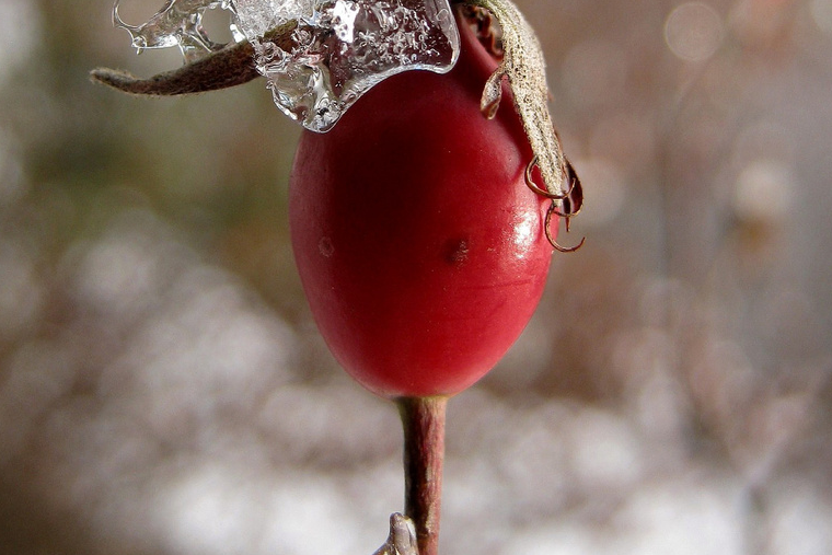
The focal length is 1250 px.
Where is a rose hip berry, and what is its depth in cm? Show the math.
Position in the image: (422, 230)
Edges: (411, 393), (460, 16)
Size in pixels = √((460 - 411)² + (393 - 16)²) = 380 px
True size ≈ 1.7 cm
Depth = focal length · true size / size in pixels = 1250 · 1.7 / 380 = 5.6 cm
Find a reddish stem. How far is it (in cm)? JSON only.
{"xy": [425, 472], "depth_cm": 5.5}
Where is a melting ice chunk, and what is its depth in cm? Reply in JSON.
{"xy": [298, 3], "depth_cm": 5.4}
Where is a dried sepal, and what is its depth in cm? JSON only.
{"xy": [519, 78], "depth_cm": 5.4}
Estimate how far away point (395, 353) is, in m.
0.056
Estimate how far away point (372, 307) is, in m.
0.055
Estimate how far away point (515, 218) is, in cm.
5.5
